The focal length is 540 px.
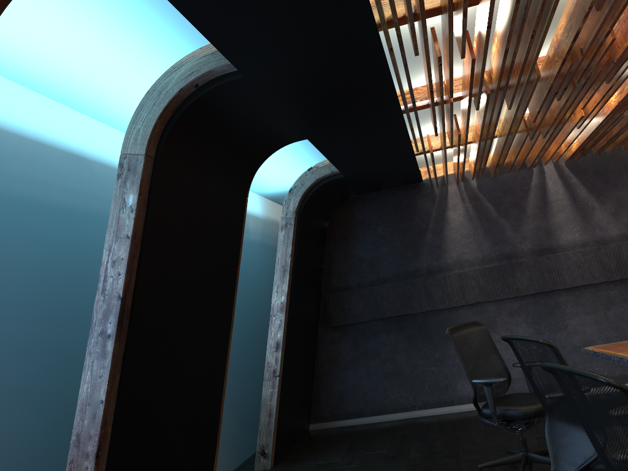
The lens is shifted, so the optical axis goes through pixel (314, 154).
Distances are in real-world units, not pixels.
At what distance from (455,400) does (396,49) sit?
493 centimetres

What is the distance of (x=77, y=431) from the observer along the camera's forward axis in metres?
3.00

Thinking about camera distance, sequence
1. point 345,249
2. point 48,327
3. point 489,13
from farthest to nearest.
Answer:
1. point 345,249
2. point 48,327
3. point 489,13

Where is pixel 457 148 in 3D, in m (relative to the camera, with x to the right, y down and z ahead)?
(1.52, -0.06, 5.72)

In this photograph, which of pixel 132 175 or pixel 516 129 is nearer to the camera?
pixel 132 175

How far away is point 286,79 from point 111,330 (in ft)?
6.07

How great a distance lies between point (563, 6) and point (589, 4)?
152 centimetres

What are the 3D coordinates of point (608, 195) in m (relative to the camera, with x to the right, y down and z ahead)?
(3.91, 0.54, 7.14)

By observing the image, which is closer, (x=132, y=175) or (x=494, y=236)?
(x=132, y=175)

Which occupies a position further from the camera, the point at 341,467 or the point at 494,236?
the point at 494,236

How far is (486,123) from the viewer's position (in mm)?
5056

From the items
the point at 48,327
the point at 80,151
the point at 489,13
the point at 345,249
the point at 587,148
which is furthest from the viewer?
the point at 345,249

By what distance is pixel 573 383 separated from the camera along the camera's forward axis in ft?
6.63

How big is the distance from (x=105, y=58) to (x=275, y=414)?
168 inches

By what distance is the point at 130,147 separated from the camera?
3.34 m

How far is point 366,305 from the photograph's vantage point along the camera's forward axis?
7564mm

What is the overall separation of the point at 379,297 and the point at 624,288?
3.12m

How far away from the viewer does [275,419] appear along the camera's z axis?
5.96m

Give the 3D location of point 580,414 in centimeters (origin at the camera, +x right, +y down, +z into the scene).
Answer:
(105, 102, 212)

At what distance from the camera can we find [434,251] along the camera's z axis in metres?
7.53

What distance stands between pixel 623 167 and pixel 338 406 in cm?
502

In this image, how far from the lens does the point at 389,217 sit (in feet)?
25.6

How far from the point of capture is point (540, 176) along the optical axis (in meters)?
7.41
